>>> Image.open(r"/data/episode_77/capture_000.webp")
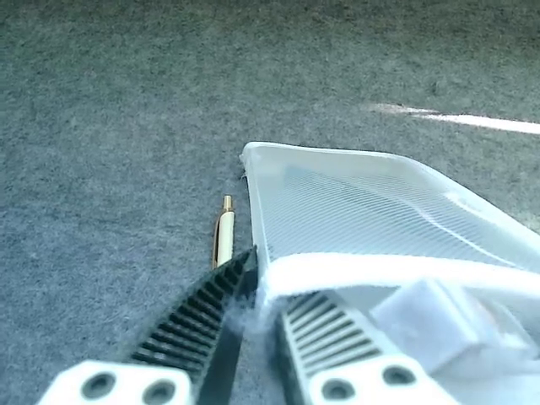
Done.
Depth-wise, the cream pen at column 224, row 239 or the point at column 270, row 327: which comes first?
Should be the point at column 270, row 327.
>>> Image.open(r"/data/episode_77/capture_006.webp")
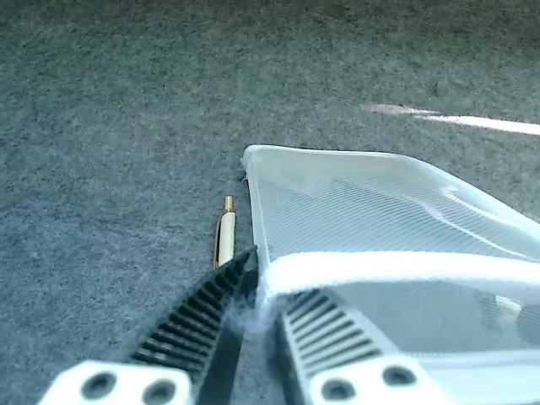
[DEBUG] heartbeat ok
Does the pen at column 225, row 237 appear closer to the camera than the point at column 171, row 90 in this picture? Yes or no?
Yes
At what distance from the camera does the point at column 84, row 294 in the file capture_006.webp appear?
10 inches from the camera.
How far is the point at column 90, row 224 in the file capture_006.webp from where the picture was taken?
Maybe 11 inches.
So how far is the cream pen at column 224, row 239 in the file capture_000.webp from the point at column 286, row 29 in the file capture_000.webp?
8 inches
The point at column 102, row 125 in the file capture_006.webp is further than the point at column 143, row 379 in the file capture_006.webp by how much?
The gap is 9 inches.
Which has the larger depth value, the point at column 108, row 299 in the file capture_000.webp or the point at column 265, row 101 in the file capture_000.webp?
The point at column 265, row 101 in the file capture_000.webp is the more distant one.
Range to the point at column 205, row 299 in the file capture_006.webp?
Its depth is about 4 inches.
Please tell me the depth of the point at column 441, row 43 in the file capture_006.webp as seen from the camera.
Roughly 13 inches from the viewpoint.
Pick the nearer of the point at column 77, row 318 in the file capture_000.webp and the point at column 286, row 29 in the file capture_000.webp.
Going with the point at column 77, row 318 in the file capture_000.webp.
